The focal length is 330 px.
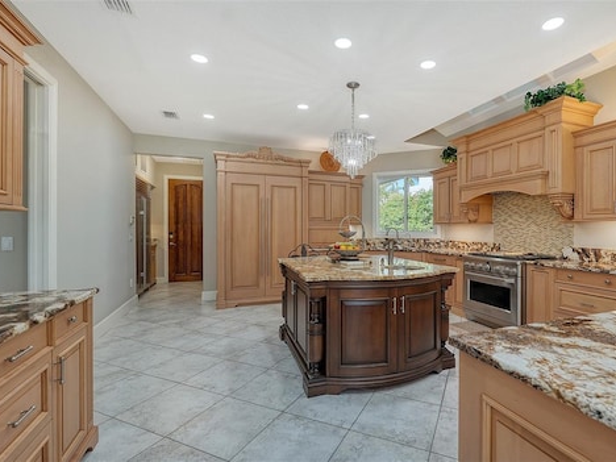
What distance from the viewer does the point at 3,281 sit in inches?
114

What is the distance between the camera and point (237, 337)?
376 centimetres

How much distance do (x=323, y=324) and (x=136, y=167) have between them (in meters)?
4.64

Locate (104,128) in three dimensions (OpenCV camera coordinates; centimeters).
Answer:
(-231, -119, 423)

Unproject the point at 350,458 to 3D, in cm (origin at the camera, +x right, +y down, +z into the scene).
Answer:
(23, 118, 171)

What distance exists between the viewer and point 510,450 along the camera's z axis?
76 centimetres

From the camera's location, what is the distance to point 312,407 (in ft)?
7.29

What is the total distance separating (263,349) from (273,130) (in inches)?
127

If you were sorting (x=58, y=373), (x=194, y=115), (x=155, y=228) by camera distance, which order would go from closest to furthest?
(x=58, y=373)
(x=194, y=115)
(x=155, y=228)

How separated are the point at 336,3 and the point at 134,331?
3.95 meters

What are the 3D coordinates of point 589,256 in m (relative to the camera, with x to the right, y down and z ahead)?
(3.02, 0.27, 3.20)

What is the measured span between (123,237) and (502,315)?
4.97 metres

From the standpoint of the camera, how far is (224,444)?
192 centimetres

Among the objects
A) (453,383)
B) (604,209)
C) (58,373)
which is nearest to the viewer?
(58,373)

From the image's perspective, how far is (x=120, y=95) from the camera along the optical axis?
4.00 meters

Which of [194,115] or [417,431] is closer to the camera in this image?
[417,431]

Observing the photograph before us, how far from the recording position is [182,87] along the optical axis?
3.69 meters

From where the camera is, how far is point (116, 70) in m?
3.38

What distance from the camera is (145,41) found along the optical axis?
2832 millimetres

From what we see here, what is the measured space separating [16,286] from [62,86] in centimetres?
173

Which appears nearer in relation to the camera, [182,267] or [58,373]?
[58,373]

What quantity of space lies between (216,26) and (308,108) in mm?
1715

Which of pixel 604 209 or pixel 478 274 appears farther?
pixel 478 274
